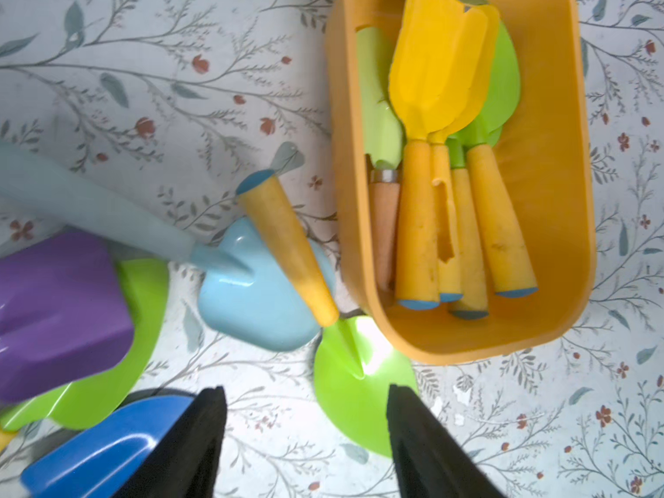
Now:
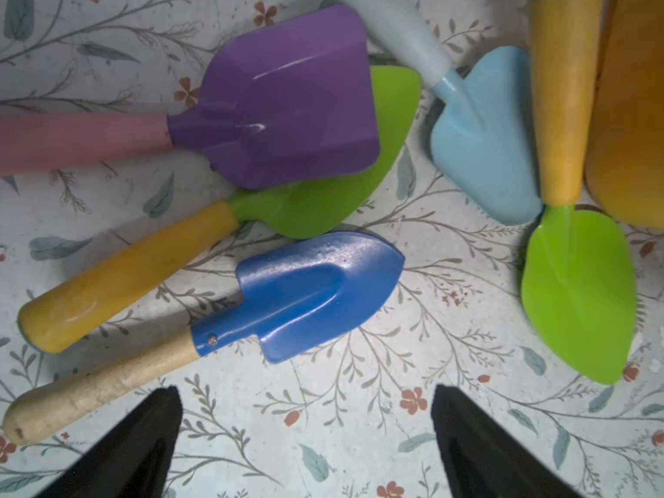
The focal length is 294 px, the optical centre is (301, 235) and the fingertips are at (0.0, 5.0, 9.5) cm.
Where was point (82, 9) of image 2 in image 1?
out of view
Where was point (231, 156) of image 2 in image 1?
out of view
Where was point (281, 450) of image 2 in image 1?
out of view
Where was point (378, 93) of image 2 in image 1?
[132, 282]
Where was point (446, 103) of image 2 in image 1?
[206, 269]
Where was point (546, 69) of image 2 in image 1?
[268, 238]
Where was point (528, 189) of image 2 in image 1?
[306, 311]
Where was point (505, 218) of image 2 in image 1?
[287, 345]
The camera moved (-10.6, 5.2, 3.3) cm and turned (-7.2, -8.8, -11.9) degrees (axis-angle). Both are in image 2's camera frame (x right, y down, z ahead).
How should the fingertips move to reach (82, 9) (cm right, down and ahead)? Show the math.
In image 1: out of view, so can't triangulate
Estimated depth ≈ 14.3 cm
Right of the camera ≈ -10.7 cm
Down from the camera ≈ -10.3 cm
From the fingertips = (right, down, depth) − fingertips = (-10.7, -10.3, 14.3) − (0.0, 5.0, 9.5) = (-10.7, -15.3, 4.8) cm
Between the fingers? no
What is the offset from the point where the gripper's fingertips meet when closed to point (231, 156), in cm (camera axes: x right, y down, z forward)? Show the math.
In image 1: out of view, so can't triangulate
Estimated depth ≈ 14.8 cm
Right of the camera ≈ -3.5 cm
Down from the camera ≈ -3.7 cm
From the fingertips = (right, down, depth) − fingertips = (-3.5, -3.7, 14.8) − (0.0, 5.0, 9.5) = (-3.5, -8.7, 5.3) cm
Between the fingers? no
